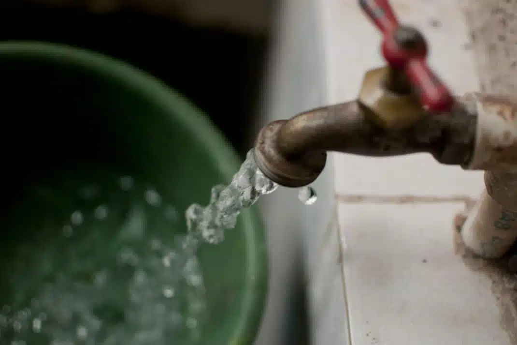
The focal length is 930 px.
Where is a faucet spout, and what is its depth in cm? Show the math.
Location: (358, 138)
Opposite edges: (254, 148), (474, 130)
Span in the image = sqrt((474 - 254)**2 + (148 - 130)**2) = 221 px
Real span ~ 8.5 cm
Distance from the camera = focal length * real span / span in the image = 930 * 8.5 / 221 = 35.8 cm
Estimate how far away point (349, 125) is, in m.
0.353
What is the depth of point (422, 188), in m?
0.436
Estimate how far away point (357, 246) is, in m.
0.427
